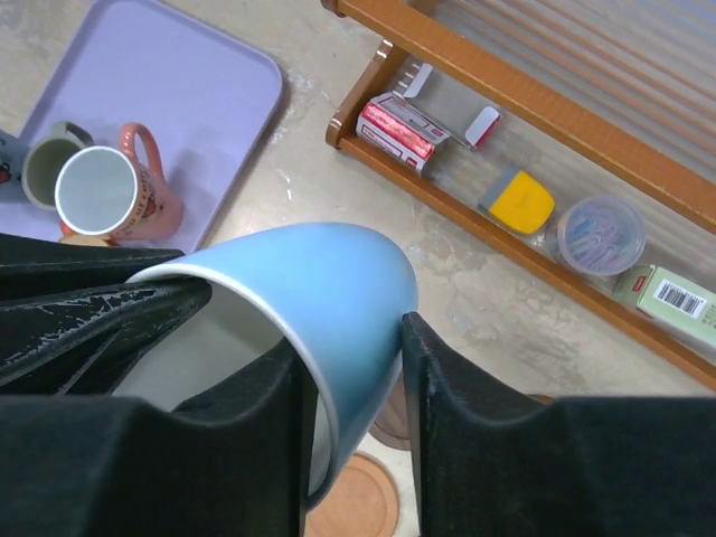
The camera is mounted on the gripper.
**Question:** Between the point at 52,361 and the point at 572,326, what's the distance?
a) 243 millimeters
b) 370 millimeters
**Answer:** b) 370 millimeters

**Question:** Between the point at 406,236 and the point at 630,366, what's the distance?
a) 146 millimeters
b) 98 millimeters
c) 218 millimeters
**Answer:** c) 218 millimeters

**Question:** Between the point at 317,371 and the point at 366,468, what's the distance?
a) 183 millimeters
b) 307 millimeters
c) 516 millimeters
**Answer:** b) 307 millimeters

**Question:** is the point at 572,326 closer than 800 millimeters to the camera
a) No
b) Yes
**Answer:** b) Yes

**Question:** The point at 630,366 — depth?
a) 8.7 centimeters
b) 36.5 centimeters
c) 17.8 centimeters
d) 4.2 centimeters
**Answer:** b) 36.5 centimeters

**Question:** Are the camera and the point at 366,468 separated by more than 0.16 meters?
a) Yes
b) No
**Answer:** a) Yes

